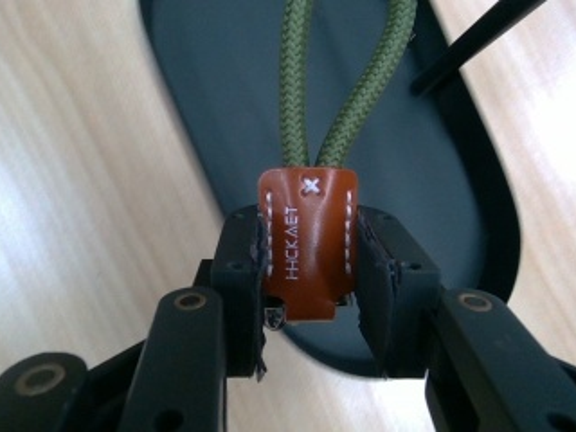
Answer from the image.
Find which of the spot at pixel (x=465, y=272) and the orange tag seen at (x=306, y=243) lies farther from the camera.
the spot at pixel (x=465, y=272)
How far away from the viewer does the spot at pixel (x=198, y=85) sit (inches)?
9.2 inches
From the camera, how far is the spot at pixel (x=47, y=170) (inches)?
8.8 inches
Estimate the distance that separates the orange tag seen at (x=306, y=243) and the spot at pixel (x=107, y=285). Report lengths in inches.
7.0 inches
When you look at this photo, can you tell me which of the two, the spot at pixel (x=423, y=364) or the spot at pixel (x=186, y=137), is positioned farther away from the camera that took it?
the spot at pixel (x=186, y=137)
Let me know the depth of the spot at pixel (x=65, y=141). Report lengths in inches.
8.9 inches
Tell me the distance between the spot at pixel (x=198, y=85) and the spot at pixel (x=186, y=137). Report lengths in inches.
1.3 inches
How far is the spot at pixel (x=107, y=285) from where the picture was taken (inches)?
8.9 inches
